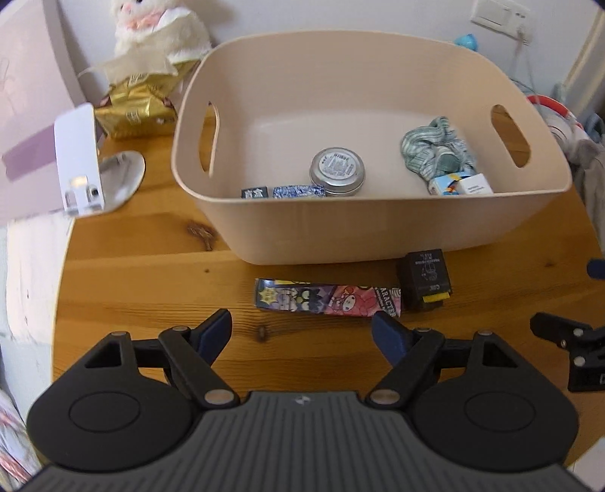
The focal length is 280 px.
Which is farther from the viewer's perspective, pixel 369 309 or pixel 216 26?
pixel 216 26

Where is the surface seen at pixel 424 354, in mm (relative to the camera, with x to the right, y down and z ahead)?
(38, 32, 81)

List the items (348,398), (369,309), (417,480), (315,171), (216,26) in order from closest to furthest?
(417,480)
(348,398)
(369,309)
(315,171)
(216,26)

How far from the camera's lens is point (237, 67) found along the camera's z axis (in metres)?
0.22

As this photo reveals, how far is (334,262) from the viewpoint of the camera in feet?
0.72

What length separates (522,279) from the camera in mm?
224

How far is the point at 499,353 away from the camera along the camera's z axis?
75 millimetres

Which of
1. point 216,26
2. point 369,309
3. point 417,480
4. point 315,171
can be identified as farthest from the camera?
point 216,26

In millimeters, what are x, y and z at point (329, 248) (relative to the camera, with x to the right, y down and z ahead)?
(16, -4, 192)

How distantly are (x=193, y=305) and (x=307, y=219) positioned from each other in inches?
5.42

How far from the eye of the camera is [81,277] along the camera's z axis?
0.775 ft

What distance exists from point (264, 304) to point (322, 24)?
0.47m

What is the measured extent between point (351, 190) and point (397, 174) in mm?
58

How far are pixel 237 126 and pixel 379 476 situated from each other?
309 mm

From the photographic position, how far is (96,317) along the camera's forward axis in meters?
0.22

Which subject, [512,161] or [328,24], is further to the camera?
[328,24]

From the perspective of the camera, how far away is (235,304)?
22.4cm

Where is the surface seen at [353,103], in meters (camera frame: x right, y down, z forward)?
(0.055, -0.173, 0.287)

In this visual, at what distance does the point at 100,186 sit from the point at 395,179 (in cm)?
29.7

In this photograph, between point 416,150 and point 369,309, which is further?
point 416,150

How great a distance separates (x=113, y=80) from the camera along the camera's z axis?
250 millimetres

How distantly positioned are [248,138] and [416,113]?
7.99 inches

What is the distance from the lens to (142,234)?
253mm
